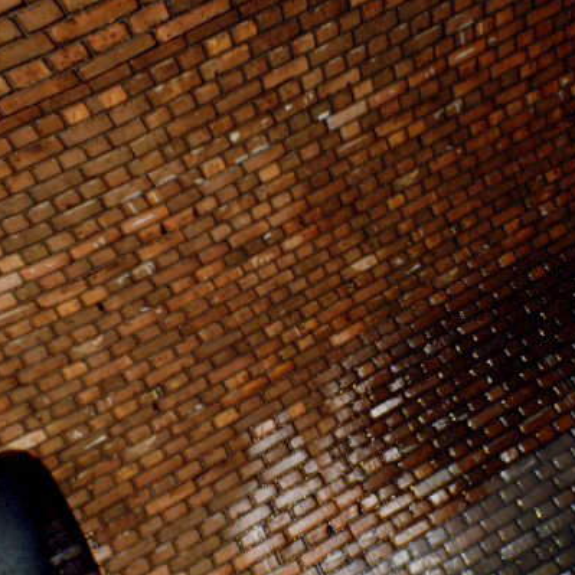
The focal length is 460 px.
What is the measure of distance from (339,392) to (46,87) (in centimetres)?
237

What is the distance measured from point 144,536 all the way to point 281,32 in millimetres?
3019

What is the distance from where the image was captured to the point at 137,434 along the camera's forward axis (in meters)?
2.97

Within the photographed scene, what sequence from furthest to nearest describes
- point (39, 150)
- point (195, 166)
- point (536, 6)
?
point (536, 6)
point (195, 166)
point (39, 150)

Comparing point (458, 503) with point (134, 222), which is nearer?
point (134, 222)

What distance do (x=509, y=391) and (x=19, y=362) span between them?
308 centimetres

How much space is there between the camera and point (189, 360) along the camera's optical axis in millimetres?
2978

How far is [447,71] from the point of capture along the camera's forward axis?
2.73 metres

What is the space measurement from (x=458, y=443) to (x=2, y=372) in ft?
9.32

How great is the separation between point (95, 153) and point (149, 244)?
582 mm

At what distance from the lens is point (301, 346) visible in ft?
10.2

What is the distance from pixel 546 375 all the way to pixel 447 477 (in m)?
0.97

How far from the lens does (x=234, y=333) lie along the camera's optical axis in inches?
118

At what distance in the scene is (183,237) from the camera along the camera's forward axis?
2.71 m

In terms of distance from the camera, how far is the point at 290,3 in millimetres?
2150

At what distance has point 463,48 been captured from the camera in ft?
8.80

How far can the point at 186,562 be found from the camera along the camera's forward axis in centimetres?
291

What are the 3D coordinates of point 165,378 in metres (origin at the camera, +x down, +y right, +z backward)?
(0.58, -0.78, -2.96)

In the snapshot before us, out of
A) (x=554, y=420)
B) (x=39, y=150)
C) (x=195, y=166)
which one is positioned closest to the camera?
(x=39, y=150)

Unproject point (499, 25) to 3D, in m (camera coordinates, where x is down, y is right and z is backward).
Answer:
(-1.54, 1.24, -2.68)

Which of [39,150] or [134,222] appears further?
[134,222]

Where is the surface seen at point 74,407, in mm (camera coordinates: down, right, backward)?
(731, -1302, -2841)

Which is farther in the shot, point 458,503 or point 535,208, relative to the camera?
point 535,208
